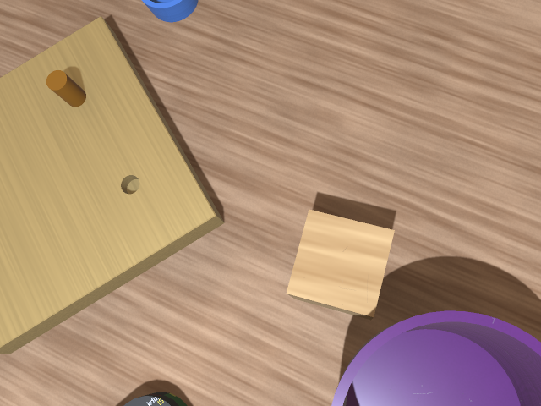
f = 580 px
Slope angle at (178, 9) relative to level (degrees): 84
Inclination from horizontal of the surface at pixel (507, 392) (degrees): 0
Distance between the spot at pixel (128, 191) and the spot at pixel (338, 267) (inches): 4
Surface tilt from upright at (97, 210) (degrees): 90
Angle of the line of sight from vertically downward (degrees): 15
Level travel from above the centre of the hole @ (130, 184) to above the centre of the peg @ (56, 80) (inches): 2
